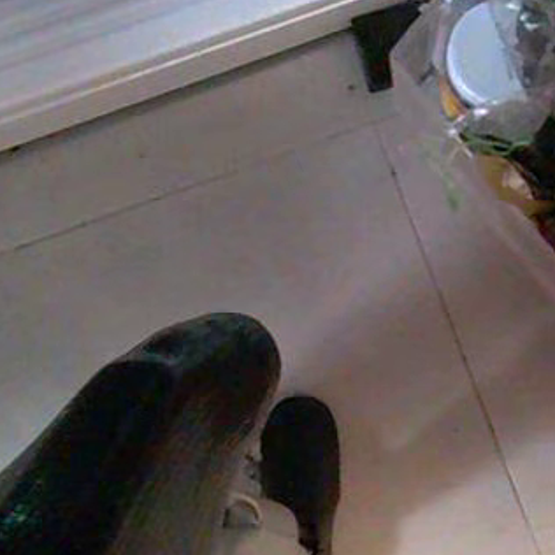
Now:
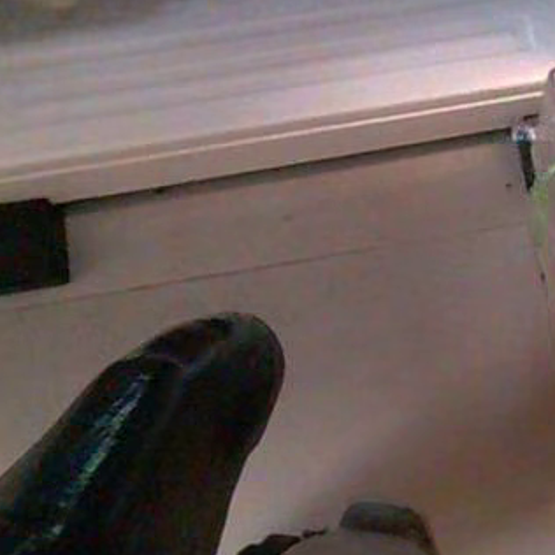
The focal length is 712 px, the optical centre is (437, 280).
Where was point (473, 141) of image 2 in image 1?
[309, 48]
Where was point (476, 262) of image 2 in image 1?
[331, 170]
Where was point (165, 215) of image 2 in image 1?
[26, 173]
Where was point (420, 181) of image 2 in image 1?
[265, 98]
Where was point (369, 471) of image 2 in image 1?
hidden
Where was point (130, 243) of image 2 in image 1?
[0, 207]
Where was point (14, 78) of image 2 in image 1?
out of view
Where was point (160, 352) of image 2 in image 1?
on the gripper
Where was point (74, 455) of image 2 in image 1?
on the gripper
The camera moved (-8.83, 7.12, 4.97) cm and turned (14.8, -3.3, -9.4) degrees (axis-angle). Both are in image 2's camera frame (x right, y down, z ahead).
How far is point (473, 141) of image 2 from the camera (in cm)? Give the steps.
Match in image 1: (309, 48)
Lens distortion: small
Corrected for the turn = (309, 48) rotated by (-14.8, 3.3, 9.4) degrees = (379, 227)
Disparity in x = 379 - 473 = -94 px
Pixels from centre = 379 - 437 = -58 px
Depth = (focal length * move right - pixels from centre * move ahead) / disparity = (712 * (-8.83) - (-58) * 4.97) / (-94) = (-6286.96 - (-288.26)) / (-94) = -5998.7 / (-94) = 63.8 cm
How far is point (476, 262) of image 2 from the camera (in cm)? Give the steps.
Match in image 1: (331, 170)
Lens distortion: small
Corrected for the turn = (331, 170) rotated by (-14.8, 3.3, 9.4) degrees = (377, 342)
Disparity in x = 377 - 476 = -99 px
Pixels from centre = 377 - 437 = -60 px
Depth = (focal length * move right - pixels from centre * move ahead) / disparity = (712 * (-8.83) - (-60) * 4.97) / (-99) = (-6286.96 - (-298.2)) / (-99) = -5988.76 / (-99) = 60.5 cm
